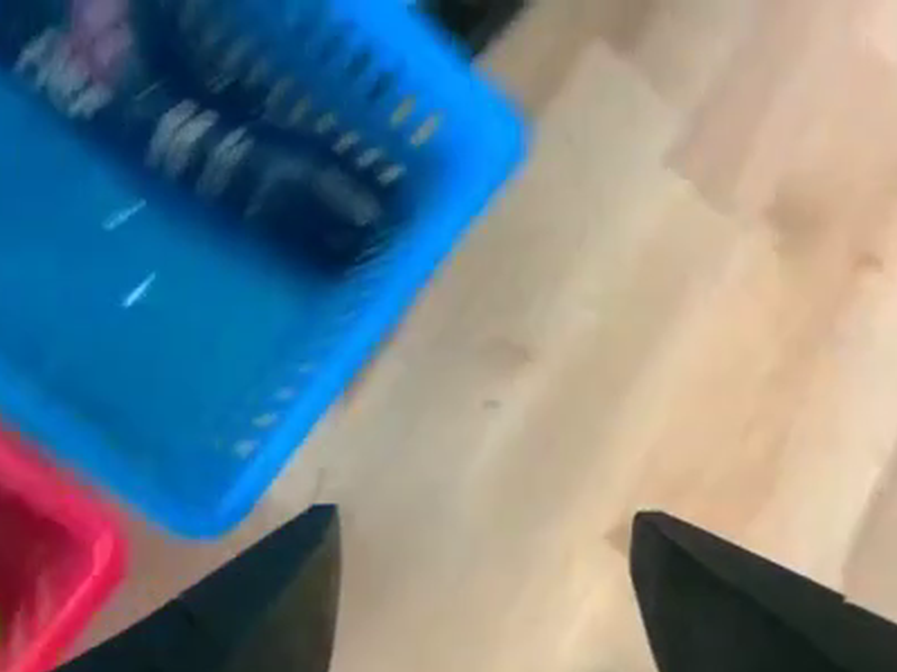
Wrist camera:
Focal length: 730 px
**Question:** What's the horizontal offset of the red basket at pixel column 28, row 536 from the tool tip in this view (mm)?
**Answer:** 93 mm to the left

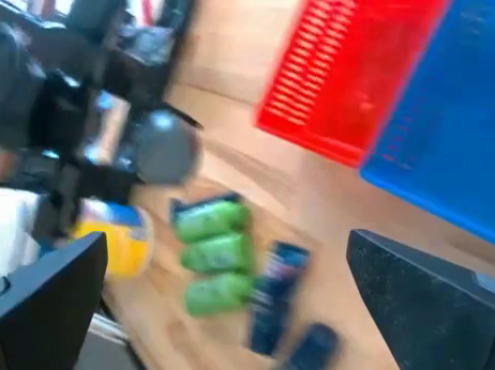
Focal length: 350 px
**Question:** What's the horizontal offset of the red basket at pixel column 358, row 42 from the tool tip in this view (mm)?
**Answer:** 127 mm to the right

